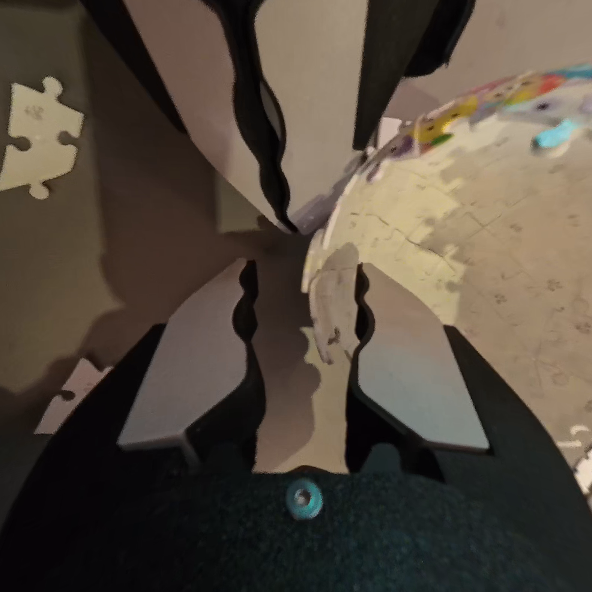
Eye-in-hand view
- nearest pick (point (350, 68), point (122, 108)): point (350, 68)
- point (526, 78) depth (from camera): 6.5 cm
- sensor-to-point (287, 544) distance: 4.5 cm
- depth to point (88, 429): 6.5 cm
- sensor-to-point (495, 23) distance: 15.2 cm
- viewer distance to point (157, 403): 7.0 cm
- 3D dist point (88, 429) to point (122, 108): 12.7 cm
